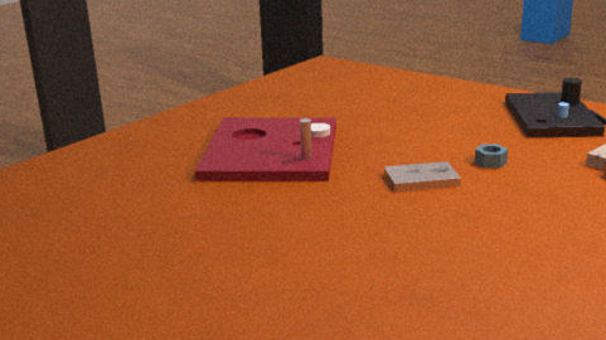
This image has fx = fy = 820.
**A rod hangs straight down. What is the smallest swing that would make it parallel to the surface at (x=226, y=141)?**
89°

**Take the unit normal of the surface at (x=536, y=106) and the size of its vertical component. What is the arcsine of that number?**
90°

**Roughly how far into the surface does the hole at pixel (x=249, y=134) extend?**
9 millimetres

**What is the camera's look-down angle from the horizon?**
22°

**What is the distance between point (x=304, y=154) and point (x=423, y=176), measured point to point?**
166 millimetres

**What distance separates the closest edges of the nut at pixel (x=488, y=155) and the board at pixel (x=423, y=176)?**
47 millimetres

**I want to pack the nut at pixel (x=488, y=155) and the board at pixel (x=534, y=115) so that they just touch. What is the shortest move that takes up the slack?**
99 millimetres

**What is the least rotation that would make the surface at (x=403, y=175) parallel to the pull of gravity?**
86°

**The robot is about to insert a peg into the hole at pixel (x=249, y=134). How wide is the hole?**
50 millimetres

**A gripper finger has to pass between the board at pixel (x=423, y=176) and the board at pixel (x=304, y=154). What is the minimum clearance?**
73 millimetres

